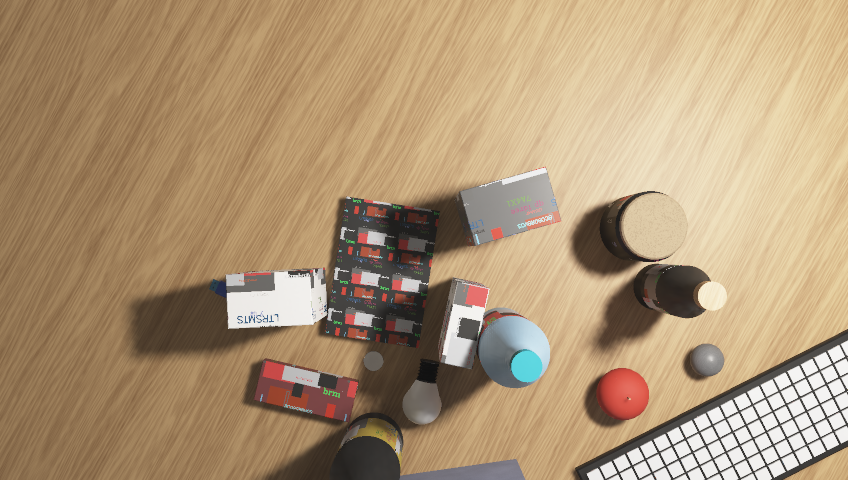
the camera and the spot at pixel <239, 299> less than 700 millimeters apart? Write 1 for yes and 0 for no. 0
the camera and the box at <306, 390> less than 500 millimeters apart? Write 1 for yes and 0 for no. 0
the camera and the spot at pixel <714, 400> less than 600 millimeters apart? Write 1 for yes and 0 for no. 0
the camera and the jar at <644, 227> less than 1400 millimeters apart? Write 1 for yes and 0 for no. 1
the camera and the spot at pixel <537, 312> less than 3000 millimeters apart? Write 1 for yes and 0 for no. 1
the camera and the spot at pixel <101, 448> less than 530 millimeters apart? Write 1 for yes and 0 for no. 0
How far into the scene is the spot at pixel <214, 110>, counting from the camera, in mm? 1199 millimeters
